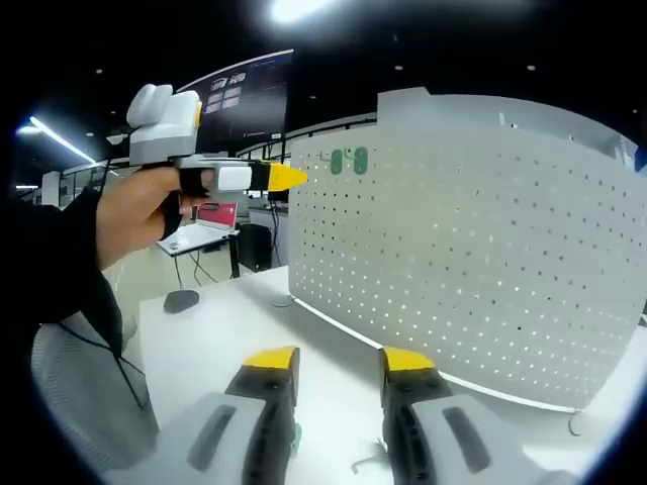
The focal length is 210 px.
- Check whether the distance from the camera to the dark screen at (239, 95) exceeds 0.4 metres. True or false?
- True
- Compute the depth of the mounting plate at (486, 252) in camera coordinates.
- 0.215 metres
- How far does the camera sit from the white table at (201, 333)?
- 0.333 metres
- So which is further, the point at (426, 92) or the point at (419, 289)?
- The point at (426, 92)
